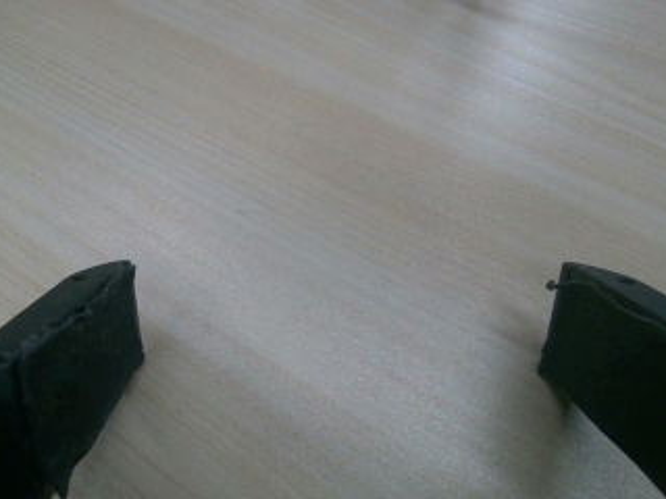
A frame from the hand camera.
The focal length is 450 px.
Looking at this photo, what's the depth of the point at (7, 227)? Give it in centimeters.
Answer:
10.9
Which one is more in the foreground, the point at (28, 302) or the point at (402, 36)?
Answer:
point at (28, 302)
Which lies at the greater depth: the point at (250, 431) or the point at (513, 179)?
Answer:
point at (513, 179)
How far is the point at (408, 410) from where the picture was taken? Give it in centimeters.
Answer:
9.6
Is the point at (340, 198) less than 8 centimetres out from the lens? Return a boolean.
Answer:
false
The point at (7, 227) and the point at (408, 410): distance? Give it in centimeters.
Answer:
10.7
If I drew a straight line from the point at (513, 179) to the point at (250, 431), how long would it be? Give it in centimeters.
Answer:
9.3
